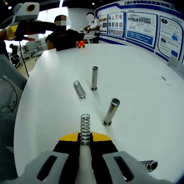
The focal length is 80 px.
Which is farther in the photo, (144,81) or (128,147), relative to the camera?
(144,81)

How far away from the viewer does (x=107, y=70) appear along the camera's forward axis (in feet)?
0.927

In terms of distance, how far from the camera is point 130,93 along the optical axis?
194 millimetres

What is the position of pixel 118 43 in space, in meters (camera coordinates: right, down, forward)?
(1.068, -1.901, 2.622)

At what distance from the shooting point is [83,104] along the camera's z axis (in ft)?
0.540

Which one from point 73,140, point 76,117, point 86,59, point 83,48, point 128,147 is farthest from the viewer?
point 83,48

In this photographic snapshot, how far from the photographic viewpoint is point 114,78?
0.802 feet

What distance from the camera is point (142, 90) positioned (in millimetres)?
209

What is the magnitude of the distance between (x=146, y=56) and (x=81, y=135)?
0.806 metres

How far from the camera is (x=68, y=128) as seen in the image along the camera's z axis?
125mm

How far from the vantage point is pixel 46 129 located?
118 mm

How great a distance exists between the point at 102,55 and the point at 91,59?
9.4 cm

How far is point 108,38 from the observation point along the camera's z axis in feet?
9.935

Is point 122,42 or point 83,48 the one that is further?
point 122,42

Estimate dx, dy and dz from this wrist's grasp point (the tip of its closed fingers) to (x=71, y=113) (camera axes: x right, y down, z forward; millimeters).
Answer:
(-32, -25, 24)

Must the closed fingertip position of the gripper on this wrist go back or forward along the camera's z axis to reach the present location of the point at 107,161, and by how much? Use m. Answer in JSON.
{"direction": "back", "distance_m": 0.080}

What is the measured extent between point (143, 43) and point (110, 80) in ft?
8.057

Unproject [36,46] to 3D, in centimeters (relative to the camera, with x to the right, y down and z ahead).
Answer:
(-183.4, -159.7, 197.2)

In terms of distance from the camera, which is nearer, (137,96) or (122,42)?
(137,96)

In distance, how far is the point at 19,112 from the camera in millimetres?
132

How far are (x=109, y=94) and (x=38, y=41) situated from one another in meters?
4.841

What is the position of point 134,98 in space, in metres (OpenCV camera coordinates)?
(0.107, 0.016, 0.182)

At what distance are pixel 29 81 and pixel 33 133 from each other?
0.205 meters

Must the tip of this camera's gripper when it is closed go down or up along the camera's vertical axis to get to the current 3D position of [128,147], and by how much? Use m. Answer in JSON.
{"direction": "down", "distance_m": 0.023}

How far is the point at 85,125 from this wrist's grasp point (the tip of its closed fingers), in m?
0.012

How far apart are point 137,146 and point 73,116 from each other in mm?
132

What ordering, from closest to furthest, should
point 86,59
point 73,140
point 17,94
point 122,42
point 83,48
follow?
1. point 73,140
2. point 17,94
3. point 86,59
4. point 83,48
5. point 122,42
